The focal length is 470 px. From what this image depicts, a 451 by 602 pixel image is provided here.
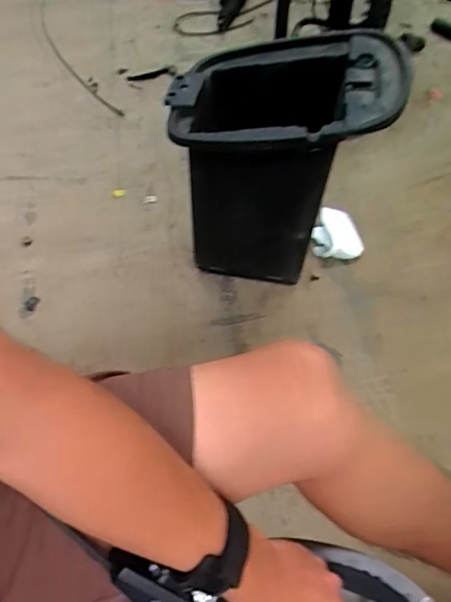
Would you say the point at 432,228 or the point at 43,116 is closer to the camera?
the point at 432,228

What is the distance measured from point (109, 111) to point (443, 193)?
2.590ft

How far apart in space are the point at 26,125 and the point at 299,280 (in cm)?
74.3

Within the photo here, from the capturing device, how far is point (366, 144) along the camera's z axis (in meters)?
1.072

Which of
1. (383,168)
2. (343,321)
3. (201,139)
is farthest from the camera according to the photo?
(383,168)

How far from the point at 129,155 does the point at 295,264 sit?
0.508m

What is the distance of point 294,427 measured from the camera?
1.275 ft

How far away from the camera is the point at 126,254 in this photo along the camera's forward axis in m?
0.885

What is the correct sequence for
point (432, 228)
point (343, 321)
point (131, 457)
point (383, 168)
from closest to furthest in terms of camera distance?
point (131, 457), point (343, 321), point (432, 228), point (383, 168)

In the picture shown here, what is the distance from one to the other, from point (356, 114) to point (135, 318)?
0.485m

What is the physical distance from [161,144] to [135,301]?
16.07 inches

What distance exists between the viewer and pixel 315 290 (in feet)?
2.741

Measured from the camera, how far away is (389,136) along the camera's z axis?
3.567ft

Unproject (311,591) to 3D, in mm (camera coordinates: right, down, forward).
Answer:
(68, 230, 371)

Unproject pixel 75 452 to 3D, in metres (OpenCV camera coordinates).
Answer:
(-0.086, 0.087, 0.270)

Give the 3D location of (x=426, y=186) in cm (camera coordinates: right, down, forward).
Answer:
(43.0, -24.5, 100.4)

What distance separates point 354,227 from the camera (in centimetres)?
89.7

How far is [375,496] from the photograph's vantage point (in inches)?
16.78

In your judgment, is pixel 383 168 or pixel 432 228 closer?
pixel 432 228

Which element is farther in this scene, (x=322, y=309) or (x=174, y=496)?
(x=322, y=309)

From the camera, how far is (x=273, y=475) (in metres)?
0.403

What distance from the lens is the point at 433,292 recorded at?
32.58 inches

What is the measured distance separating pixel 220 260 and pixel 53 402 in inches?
22.29
